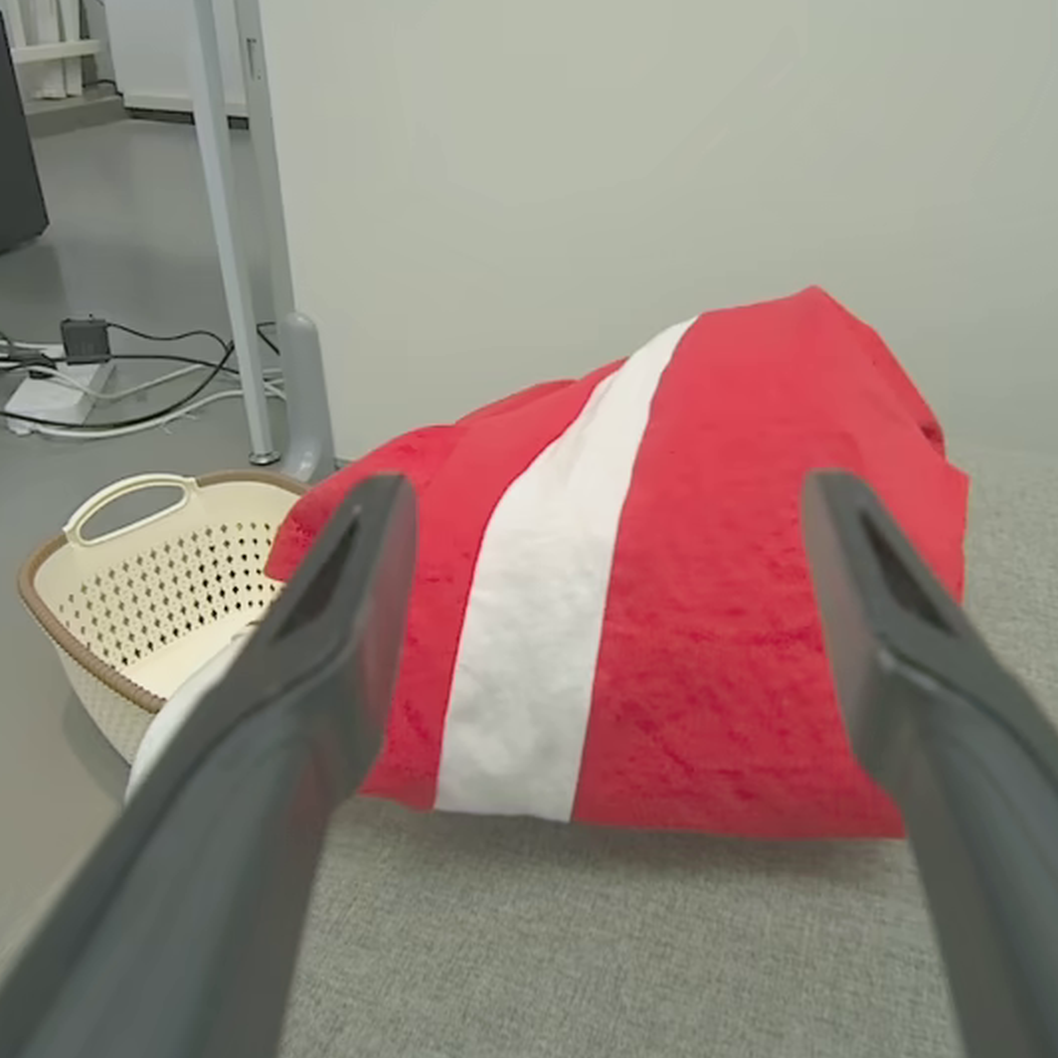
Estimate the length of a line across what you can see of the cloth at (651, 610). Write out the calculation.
True size ≈ 14.2 cm
Opposite edges: (559, 383), (743, 834)
Size in the image = √((743 - 559)² + (834 - 383)²) = 487 px
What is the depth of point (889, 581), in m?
0.09
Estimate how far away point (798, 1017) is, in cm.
22.8
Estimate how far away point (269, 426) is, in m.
1.20
